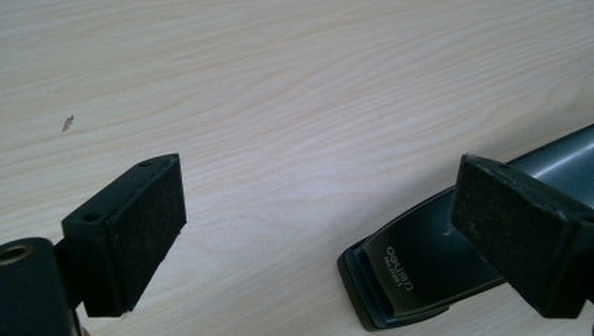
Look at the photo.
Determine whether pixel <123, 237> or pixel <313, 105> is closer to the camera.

Pixel <123, 237>

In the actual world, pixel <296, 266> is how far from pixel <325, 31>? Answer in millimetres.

229mm

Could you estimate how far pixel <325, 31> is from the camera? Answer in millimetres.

300mm

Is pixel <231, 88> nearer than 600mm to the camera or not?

Yes

